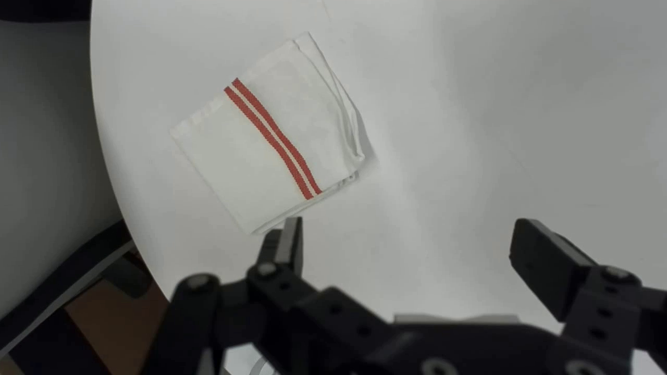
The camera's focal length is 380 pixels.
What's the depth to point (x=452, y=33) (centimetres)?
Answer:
30.4
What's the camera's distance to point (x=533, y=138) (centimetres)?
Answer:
31.5
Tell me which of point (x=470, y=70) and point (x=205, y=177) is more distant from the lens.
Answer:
point (x=205, y=177)
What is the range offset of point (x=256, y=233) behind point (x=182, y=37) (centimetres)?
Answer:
7.1
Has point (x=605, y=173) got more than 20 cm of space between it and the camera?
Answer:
yep
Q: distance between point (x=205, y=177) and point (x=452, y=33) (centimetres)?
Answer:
28.4
